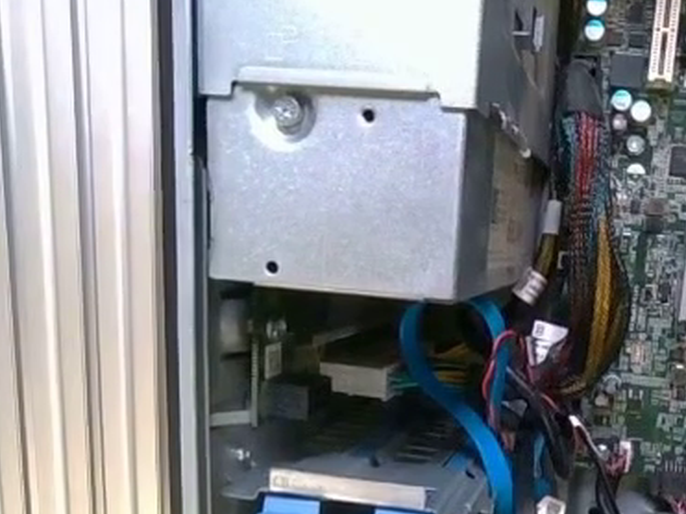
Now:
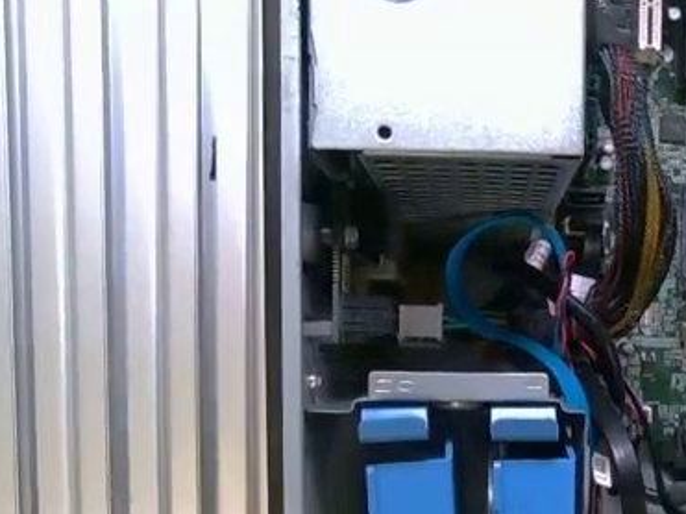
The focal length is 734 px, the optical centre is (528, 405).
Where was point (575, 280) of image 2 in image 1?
[547, 331]
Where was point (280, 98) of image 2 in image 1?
[176, 236]
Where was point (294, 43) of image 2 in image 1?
[188, 184]
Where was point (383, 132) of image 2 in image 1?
[271, 267]
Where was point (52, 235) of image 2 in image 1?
[108, 228]
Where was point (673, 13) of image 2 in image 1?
out of view
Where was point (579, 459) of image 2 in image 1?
out of view
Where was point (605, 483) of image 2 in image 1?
out of view
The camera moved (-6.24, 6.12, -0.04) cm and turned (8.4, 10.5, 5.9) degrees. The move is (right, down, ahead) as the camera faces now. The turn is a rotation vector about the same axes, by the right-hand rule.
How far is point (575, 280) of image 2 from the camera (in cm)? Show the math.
In image 1: (547, 331)
Lens distortion: small
Corrected for the turn = (547, 331) rotated by (-8.4, -10.5, -5.9) degrees = (409, 444)
Shift in x = 409 - 575 = -166 px
Pixels from centre = 409 - 528 = -119 px
Depth = (focal length * move right - pixels from centre * move ahead) / shift = (734 * (-6.24) - (-119) * (-0.04)) / (-166) = (-4580.16 - 4.76) / (-166) = -4584.92 / (-166) = 27.6 cm
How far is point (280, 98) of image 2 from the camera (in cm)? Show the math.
In image 1: (176, 236)
Lens distortion: small
Corrected for the turn = (176, 236) rotated by (-8.4, -10.5, -5.9) degrees = (-10, 381)
Shift in x = -10 - 280 = -290 px
Pixels from centre = -10 - 528 = -538 px
Depth = (focal length * move right - pixels from centre * move ahead) / shift = (734 * (-6.24) - (-538) * (-0.04)) / (-290) = (-4580.16 - 21.52) / (-290) = -4601.68 / (-290) = 15.9 cm
